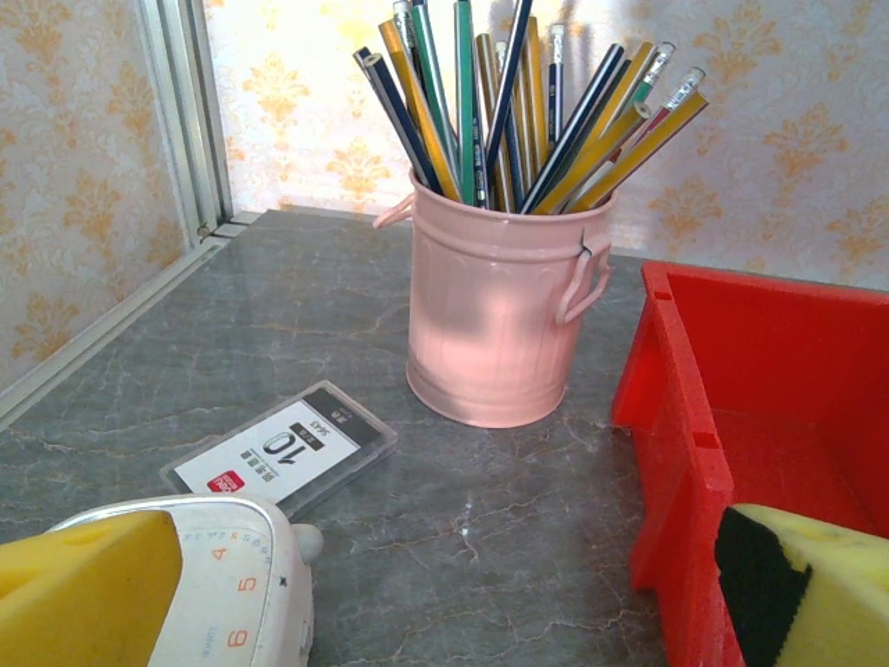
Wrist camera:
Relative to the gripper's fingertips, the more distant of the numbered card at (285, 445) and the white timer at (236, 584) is the numbered card.
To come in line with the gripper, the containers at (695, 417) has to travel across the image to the left.
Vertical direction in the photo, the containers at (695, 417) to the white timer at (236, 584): down.
